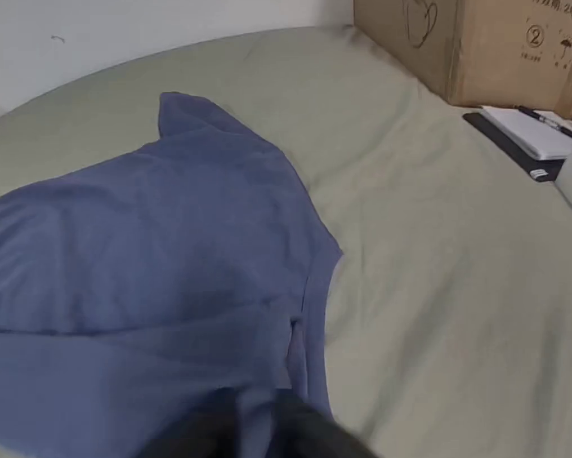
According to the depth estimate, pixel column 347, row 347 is 8 inches from the camera.
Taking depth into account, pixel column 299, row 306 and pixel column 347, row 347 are 2 inches apart.
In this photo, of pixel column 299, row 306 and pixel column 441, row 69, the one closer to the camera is pixel column 299, row 306.
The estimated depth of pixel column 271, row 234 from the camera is 11 inches.
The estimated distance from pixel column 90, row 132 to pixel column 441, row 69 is 24 inches.
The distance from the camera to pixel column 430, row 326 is 8 inches.
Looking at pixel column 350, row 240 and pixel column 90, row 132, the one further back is pixel column 90, row 132.
